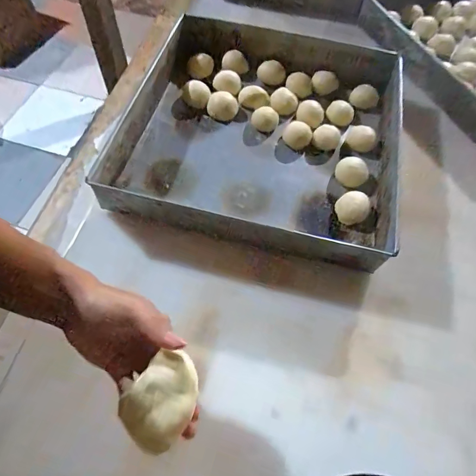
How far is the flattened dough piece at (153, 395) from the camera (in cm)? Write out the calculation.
Endpoints: (161, 349), (160, 454)
Physical size ≈ 8.9 cm
Size in pixels = √((161 - 160)² + (454 - 349)²) = 105 px
Focal length ≈ 370 px
Distance = focal length · physical size / size in pixels = 370 · 8.9 / 105 = 31.4 cm
